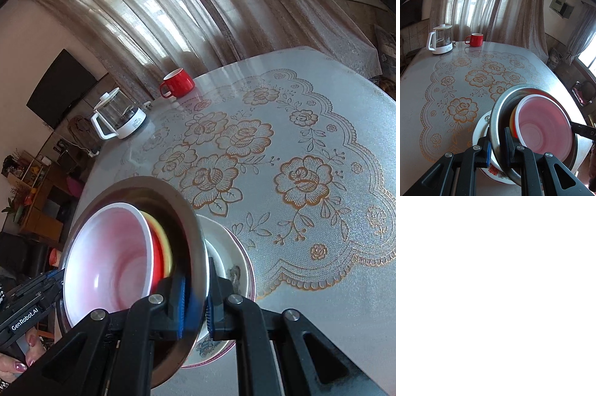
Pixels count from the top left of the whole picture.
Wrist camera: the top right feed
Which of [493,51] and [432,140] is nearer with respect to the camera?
[432,140]

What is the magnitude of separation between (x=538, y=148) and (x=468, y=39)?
5.880 ft

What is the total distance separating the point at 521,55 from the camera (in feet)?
2.07

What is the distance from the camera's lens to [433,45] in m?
0.35

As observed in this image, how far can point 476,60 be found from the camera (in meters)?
0.43

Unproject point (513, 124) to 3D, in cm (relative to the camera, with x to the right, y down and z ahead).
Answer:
(1.9, 3.1, 10.6)

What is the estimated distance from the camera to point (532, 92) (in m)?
0.16

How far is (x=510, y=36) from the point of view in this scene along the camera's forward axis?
1450mm

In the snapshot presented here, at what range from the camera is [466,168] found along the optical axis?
4.9cm

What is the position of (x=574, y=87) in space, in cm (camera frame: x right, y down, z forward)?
(165.9, -26.0, 151.4)

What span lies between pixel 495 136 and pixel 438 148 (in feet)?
0.59

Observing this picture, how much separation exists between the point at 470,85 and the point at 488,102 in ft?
0.30

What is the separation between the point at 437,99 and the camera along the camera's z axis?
0.828ft

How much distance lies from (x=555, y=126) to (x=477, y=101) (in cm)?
22.5

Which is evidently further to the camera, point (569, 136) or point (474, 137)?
point (474, 137)

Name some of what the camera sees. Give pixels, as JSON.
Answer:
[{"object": "steel bowl", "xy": [499, 120]}]

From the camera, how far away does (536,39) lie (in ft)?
4.90

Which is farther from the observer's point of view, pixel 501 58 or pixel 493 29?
pixel 493 29
